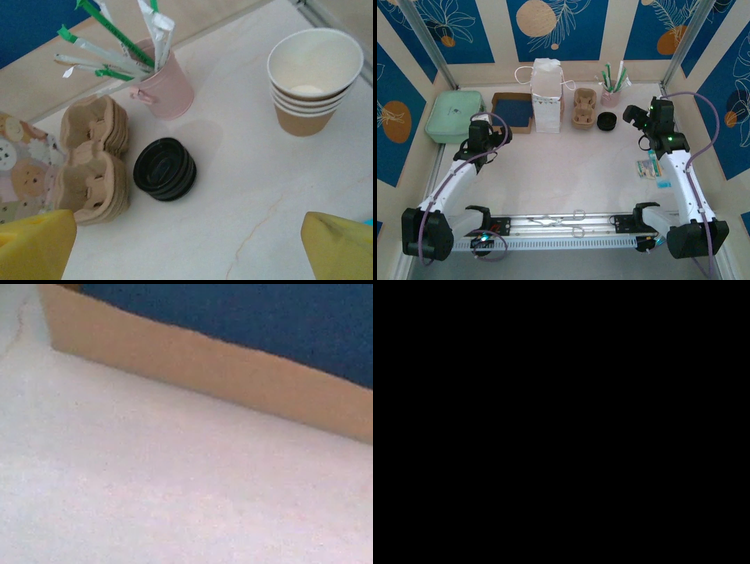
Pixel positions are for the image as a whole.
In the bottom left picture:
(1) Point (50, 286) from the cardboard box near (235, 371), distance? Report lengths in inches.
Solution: The distance of point (50, 286) from the cardboard box near (235, 371) is about 3.2 in.
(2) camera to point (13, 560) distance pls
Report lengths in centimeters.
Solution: In camera coordinates, point (13, 560) has a depth of 23.6 cm.
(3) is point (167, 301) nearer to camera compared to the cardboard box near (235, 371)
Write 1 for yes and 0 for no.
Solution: 0
